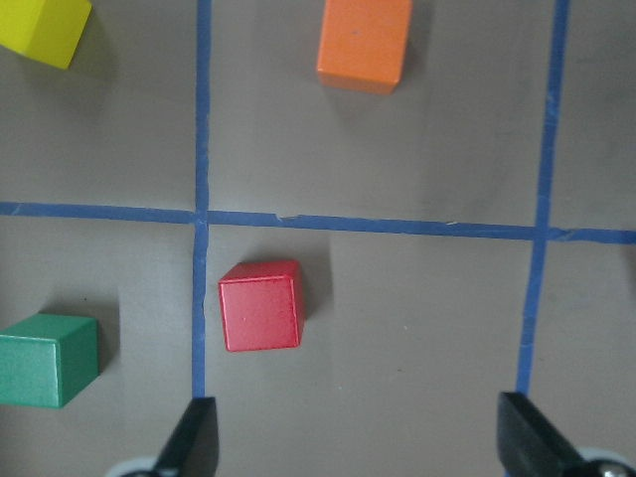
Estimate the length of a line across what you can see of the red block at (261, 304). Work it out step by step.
Real size: about 6.2 cm
Opposite edges: (258, 262), (265, 349)
Size in pixels = sqrt((265 - 258)^2 + (349 - 262)^2) = 87 px
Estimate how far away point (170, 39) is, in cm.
31.9
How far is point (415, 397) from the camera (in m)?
0.351
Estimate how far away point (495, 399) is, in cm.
34.8
